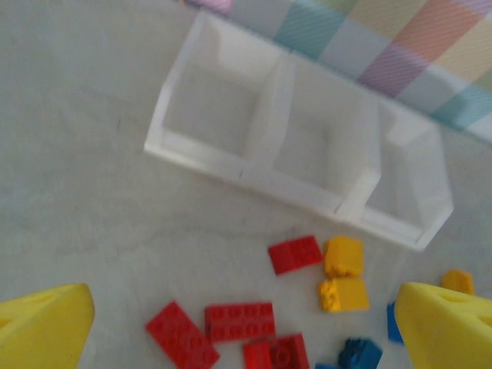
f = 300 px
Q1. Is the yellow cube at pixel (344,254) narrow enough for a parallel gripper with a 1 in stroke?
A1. No.

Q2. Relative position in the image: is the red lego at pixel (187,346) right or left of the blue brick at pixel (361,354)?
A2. left

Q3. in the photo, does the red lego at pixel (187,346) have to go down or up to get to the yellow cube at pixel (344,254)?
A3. up

